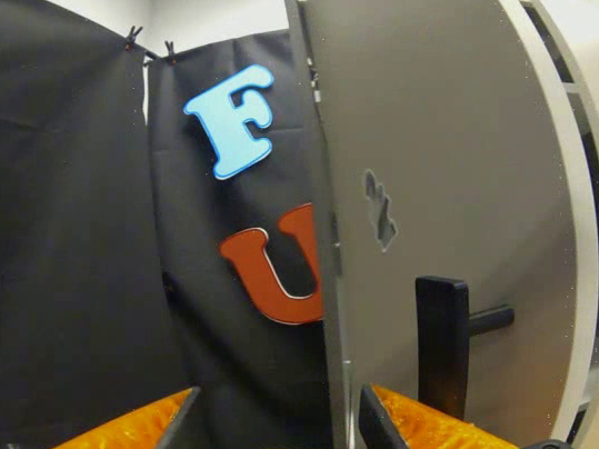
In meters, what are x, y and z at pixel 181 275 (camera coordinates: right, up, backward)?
(-0.332, -0.160, -0.968)

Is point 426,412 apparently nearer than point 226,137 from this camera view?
Yes

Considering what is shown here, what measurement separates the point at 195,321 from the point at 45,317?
46.4 centimetres

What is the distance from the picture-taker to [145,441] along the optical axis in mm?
83

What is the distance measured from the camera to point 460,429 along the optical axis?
88 millimetres

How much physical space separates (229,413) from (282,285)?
516 mm

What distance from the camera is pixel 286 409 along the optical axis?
95.2 cm

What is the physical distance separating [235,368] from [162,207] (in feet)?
1.86

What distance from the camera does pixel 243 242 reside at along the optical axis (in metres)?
0.96

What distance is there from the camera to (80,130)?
2.290 ft

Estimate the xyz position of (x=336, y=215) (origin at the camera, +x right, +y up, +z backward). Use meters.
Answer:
(0.035, 0.010, -0.346)

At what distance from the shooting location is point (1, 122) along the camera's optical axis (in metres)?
0.50

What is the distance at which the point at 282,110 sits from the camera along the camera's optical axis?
37.66 inches

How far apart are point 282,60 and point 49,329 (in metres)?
0.99

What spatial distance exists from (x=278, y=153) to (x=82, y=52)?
0.62m

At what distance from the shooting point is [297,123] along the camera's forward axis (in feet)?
3.12

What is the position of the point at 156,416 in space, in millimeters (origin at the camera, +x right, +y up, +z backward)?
(-50, -76, -103)

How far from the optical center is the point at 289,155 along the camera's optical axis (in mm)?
952

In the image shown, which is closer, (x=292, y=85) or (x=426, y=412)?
(x=426, y=412)

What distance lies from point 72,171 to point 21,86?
261 mm

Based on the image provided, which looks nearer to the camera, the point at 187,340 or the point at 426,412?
the point at 426,412
